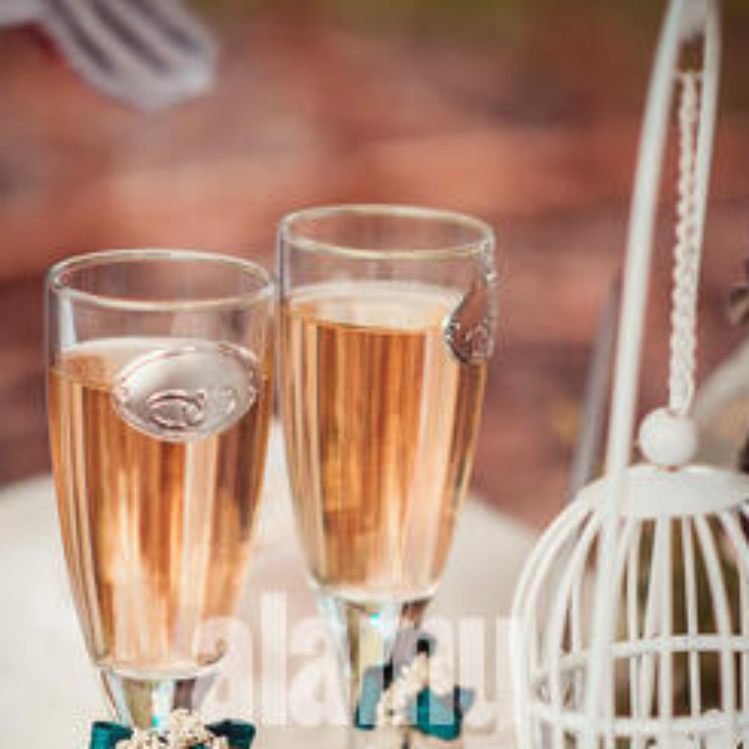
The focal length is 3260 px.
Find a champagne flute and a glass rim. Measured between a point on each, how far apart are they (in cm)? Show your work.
Champagne flute: at (153, 598), depth ~ 79.5 cm
Glass rim: at (159, 302), depth ~ 78.1 cm
Offset in the image plane ~ 7.0 cm
Depth offset = 79.5 - 78.1 = 1.4 cm
Straight-line distance = sqrt(offset in the image plane**2 + depth offset**2) = sqrt(7.0**2 + 1.4**2) = 7.1 cm
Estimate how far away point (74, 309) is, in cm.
77.7
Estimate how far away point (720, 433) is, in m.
1.032
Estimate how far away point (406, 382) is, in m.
0.823
